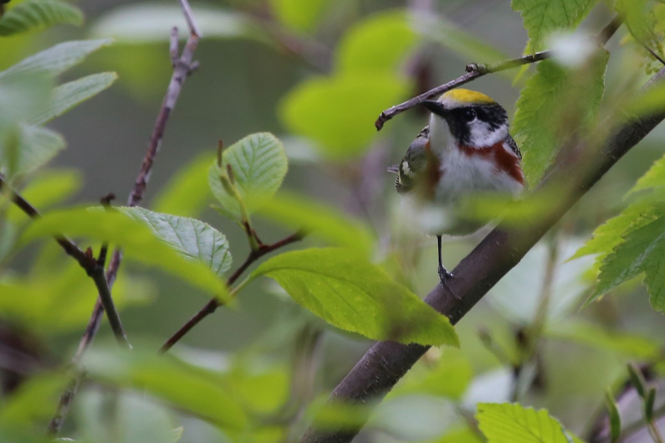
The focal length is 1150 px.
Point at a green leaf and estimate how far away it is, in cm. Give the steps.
Location: (356, 295)
Endpoints: (269, 259), (456, 339)
Size in the image = √((456 − 269)² + (339 − 259)²) = 203 px
Physical size ≈ 9.0 cm
Depth = focal length × physical size / size in the image = 1150 × 9.0 / 203 = 51.0 cm
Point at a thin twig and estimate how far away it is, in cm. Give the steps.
Location: (482, 72)
Endpoints: (374, 123), (619, 22)
Size in the image = √((619 − 374)² + (123 − 22)²) = 265 px
Physical size ≈ 12.5 cm
Depth = focal length × physical size / size in the image = 1150 × 12.5 / 265 = 54.2 cm
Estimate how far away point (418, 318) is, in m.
0.503
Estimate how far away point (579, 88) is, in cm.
55.8
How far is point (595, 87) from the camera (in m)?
0.556
